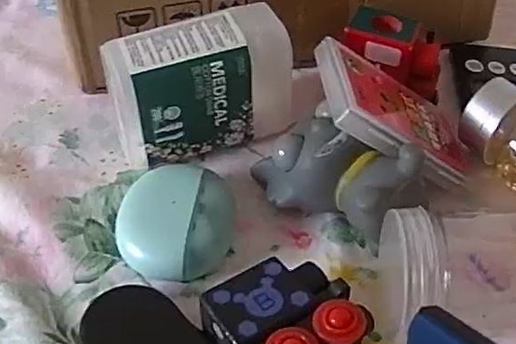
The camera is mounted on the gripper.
Does the right side of the frame lie nearer to the round teal case at 176,216 than the left side does?

no

If the robot shifts sideways to the camera's right, does it go toward or away from the round teal case at 176,216?

away from

